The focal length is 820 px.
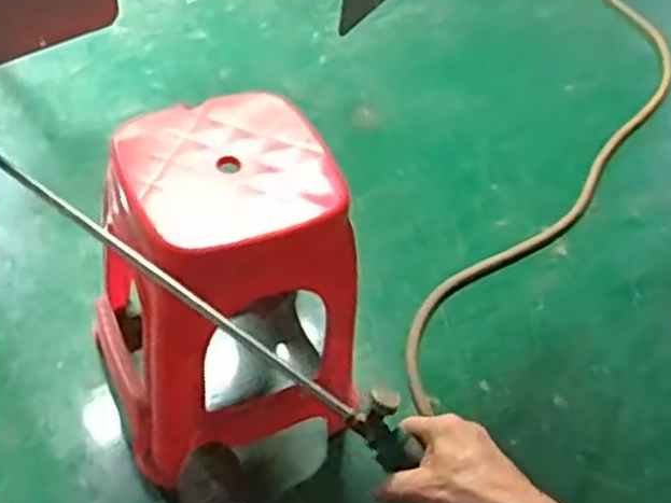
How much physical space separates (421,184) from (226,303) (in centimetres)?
63.8

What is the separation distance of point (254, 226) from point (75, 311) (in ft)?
1.985

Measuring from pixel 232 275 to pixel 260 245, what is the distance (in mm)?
56

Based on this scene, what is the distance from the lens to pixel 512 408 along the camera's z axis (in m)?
1.332

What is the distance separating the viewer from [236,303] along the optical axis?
1.063 meters

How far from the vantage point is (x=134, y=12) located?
2.056 meters

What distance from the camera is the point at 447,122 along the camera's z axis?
1.838m

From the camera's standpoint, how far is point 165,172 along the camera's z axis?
39.99 inches

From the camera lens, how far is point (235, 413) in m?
1.145

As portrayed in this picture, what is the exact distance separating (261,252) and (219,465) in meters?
0.278

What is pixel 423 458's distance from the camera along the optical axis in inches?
23.67

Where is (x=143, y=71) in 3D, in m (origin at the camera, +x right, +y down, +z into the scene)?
(-0.451, -0.423, 1.898)

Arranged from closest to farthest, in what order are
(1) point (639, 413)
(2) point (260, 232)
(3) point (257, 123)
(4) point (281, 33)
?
(2) point (260, 232), (3) point (257, 123), (1) point (639, 413), (4) point (281, 33)

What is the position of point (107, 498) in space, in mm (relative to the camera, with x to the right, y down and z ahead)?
(-335, 362, 1180)

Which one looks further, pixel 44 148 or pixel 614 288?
pixel 44 148

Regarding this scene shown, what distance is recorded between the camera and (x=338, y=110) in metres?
1.897

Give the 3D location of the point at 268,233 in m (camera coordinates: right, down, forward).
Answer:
(-0.081, -0.022, 0.991)

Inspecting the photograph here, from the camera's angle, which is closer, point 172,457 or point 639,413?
point 172,457

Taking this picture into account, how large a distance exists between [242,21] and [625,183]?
965 millimetres

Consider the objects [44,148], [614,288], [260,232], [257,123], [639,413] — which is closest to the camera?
[260,232]

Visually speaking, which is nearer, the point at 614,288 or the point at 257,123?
the point at 257,123

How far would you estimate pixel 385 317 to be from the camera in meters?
1.530

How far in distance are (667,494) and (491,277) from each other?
431mm
